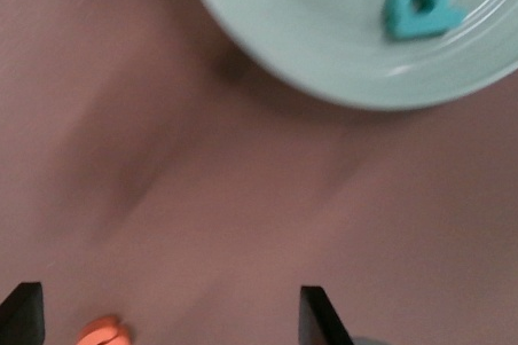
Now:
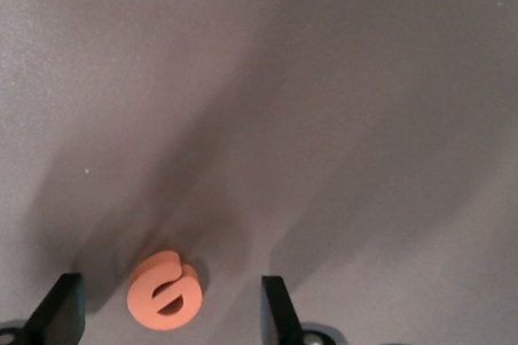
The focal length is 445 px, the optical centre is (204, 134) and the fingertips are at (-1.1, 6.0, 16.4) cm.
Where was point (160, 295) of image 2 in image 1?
out of view
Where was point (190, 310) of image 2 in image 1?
out of view
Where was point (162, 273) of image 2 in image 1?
[101, 334]
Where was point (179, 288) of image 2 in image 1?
[113, 344]
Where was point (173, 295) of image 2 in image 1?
out of view
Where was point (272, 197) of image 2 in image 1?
[183, 283]
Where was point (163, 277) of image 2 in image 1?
[102, 337]
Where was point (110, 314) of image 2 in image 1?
out of view
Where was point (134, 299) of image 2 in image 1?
out of view
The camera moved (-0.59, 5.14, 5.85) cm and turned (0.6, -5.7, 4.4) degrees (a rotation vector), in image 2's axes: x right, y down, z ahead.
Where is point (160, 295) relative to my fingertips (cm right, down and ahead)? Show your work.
Same point in image 1: out of view, so can't triangulate
Depth by eye ≈ 15.0 cm
Right of the camera = (x - centre x) · depth / focal length = (160 - 204) · 15.0 / 445 = -1.5 cm
Down from the camera = (y - centre y) · depth / focal length = (295 - 134) · 15.0 / 445 = 5.4 cm
From the fingertips = (right, down, depth) - fingertips = (-1.5, 5.4, 15.0) - (-1.1, 6.0, 16.4) = (-0.4, -0.6, -1.4) cm
Between the fingers? yes
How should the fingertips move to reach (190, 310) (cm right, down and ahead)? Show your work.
Same point in image 1: out of view, so can't triangulate
Depth by eye ≈ 15.3 cm
Right of the camera = (x - centre x) · depth / focal length = (190 - 204) · 15.3 / 445 = -0.5 cm
Down from the camera = (y - centre y) · depth / focal length = (310 - 134) · 15.3 / 445 = 6.1 cm
From the fingertips = (right, down, depth) - fingertips = (-0.5, 6.1, 15.3) - (-1.1, 6.0, 16.4) = (0.6, 0.1, -1.1) cm
Between the fingers? yes
